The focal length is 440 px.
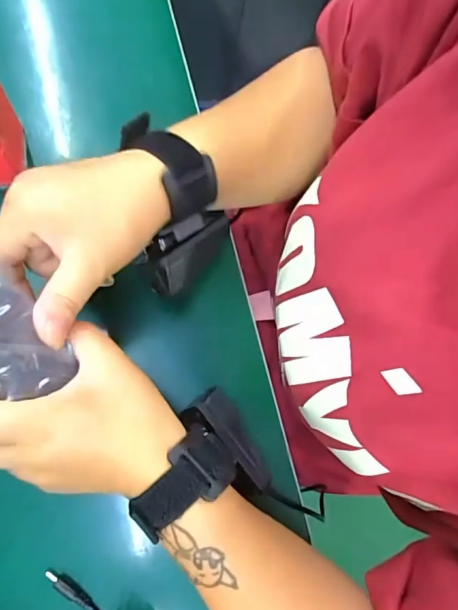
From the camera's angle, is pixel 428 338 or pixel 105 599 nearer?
pixel 428 338

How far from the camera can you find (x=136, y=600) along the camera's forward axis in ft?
0.871

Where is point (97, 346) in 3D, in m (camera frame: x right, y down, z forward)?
(-0.073, 0.026, 0.236)

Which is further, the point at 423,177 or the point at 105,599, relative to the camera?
the point at 105,599

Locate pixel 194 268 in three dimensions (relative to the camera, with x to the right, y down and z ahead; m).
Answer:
(-0.028, -0.022, 0.332)

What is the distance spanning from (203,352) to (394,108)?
19.1 centimetres

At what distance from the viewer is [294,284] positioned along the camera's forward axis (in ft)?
0.942

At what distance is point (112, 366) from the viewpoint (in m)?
0.233

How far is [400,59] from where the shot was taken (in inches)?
9.40

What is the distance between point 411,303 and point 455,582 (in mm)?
133

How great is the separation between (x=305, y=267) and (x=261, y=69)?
0.652 metres

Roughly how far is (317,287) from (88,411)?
14.8 centimetres

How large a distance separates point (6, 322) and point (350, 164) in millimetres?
191

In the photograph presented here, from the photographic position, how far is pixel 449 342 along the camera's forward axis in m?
0.206

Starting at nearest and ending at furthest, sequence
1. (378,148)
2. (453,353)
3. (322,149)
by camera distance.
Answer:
(453,353), (378,148), (322,149)

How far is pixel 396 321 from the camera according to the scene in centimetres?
23.3

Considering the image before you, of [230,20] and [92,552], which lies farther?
[230,20]

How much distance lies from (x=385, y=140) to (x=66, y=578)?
310 mm

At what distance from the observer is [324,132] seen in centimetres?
31.9

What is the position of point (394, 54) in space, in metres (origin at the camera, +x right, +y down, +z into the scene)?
(0.078, -0.118, 0.241)

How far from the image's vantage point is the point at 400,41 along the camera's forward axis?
0.771 ft

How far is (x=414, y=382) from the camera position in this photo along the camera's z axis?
0.224 m

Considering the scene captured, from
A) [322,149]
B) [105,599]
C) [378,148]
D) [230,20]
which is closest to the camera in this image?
[378,148]
